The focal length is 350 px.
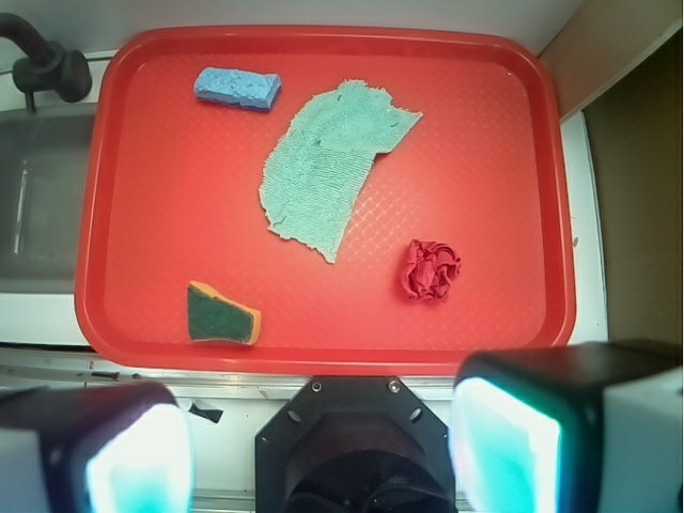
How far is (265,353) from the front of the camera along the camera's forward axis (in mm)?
276

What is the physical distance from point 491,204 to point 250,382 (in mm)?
249

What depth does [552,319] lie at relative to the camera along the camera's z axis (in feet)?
0.923

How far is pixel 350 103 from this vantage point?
1.004 ft

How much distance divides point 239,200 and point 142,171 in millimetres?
91

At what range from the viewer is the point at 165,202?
0.298m

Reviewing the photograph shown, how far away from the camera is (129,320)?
11.25 inches

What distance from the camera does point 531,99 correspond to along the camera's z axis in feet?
1.003

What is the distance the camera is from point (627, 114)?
0.852ft

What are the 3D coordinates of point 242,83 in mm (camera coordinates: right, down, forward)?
(-70, -150, 291)

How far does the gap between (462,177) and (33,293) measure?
388 millimetres

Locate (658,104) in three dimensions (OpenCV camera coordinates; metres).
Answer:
(0.245, -0.116, 0.227)

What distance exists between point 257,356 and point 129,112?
0.803 feet

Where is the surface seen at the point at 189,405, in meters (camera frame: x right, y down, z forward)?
(-0.110, 0.117, 0.280)

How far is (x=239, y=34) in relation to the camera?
0.306 m

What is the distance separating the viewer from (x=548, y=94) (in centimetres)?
29.6

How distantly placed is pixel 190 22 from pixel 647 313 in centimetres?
45.7

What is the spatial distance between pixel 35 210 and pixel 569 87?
0.485 m
